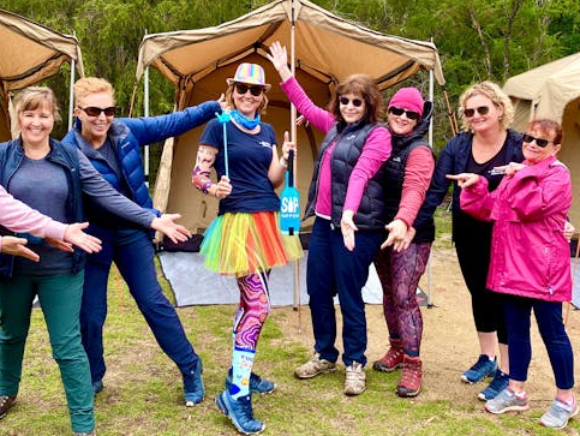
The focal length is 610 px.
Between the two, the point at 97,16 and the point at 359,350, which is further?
the point at 97,16

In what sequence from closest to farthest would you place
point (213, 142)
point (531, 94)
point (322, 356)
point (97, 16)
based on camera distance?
point (213, 142) → point (322, 356) → point (531, 94) → point (97, 16)

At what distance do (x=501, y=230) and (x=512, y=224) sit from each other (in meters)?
0.06

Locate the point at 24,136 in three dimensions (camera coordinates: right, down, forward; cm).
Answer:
(-100, -31, 222)

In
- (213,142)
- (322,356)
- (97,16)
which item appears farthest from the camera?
(97,16)

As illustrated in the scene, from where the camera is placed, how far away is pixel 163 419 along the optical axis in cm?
278

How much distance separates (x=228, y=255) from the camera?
8.77ft

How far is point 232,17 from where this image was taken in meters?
8.50

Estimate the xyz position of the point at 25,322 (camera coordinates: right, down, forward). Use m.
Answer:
(-1.08, 0.43, 2.45)

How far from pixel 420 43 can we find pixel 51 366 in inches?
133

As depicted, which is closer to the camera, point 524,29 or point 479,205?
point 479,205

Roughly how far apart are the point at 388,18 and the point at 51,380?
825 cm

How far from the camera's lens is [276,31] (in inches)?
212

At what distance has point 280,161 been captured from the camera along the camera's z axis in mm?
2885

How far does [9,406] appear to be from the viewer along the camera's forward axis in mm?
2736

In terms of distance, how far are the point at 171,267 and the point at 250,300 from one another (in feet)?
9.89

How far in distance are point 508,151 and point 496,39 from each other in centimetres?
783

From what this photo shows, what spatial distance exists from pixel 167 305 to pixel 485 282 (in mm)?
1516

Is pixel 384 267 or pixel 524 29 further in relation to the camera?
pixel 524 29

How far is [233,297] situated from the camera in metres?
4.87

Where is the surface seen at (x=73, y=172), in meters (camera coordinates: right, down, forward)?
(-0.84, -0.18, 2.29)

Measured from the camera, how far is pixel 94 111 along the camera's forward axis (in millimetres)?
2515

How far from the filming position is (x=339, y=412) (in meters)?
2.93
